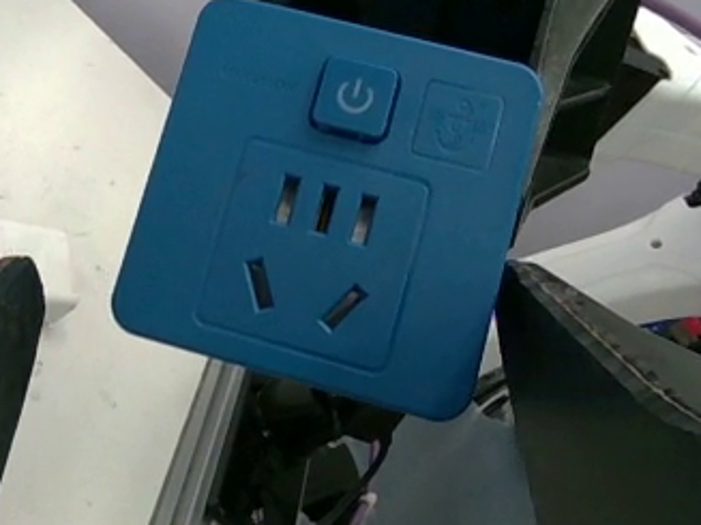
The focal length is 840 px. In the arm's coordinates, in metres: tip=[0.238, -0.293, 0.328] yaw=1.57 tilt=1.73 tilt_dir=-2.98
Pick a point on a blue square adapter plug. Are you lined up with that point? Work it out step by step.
Blue square adapter plug: pixel (341, 172)
Spot straight below the gripper: (264, 276)
Offset right in the picture ≈ -0.007 m, after correcting for the viewing angle (in raw pixels, the point is right of the landing spot)
Offset up in the picture ≈ 0.000 m
Picture right, in the arm's axes = (cos(yaw), sin(yaw)) = (cos(1.57), sin(1.57)) = (0.001, 1.000)
Picture up, in the arm's axes = (-sin(yaw), cos(yaw)) = (-1.000, 0.001)
Move = offset right · picture right + offset up · picture up = -0.007 · (0.001, 1.000) + 0.000 · (-1.000, 0.001) = (0.000, -0.007) m
Goal = tip + move = (0.238, -0.293) + (0.000, -0.007) = (0.238, -0.300) m
Length of the move = √(0.000² + (-0.007)²) = 0.007 m
Lined up (within 0.02 m)? 0.007 < 0.02, so yes
